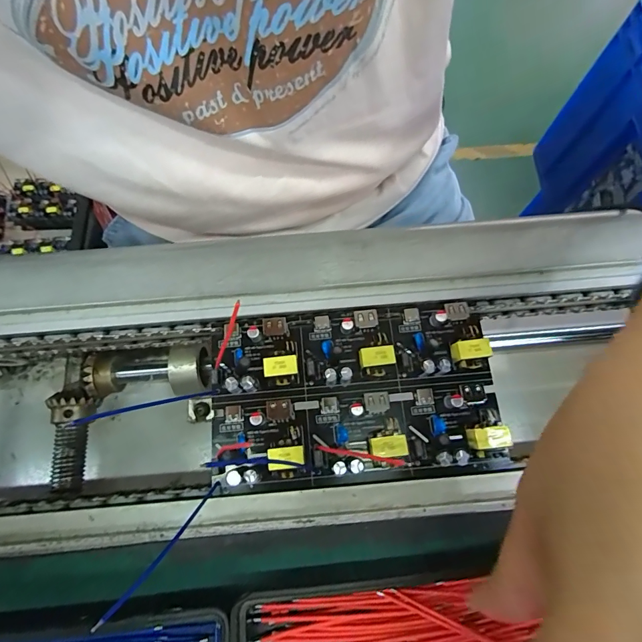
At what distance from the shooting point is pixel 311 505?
192 millimetres

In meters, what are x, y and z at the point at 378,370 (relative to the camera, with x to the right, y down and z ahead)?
(0.031, 0.026, 0.205)

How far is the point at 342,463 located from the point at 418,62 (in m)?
0.224

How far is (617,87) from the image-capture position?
556 mm

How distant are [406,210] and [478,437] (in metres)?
0.249

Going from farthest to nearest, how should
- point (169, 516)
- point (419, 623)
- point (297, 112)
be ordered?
point (297, 112) > point (169, 516) > point (419, 623)

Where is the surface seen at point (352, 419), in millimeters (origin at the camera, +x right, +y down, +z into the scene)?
(17, 53, 209)

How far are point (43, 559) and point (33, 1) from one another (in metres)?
0.238

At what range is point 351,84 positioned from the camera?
211mm

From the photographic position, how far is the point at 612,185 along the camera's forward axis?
1.938ft

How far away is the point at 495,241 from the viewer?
22.8cm

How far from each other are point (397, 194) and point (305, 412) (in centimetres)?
22.7

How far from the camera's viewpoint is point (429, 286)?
224 millimetres

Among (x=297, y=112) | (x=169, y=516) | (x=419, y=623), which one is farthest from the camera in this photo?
(x=297, y=112)

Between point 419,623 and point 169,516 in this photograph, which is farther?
point 169,516

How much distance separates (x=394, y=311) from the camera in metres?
0.227

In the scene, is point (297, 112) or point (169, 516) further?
point (297, 112)

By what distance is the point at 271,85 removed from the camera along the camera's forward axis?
0.194 metres

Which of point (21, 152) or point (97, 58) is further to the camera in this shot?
point (21, 152)

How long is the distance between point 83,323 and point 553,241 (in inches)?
10.84

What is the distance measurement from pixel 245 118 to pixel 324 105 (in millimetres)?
44

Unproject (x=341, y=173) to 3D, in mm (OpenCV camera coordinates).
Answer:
(15, -106, 279)

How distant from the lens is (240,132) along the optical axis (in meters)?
0.219
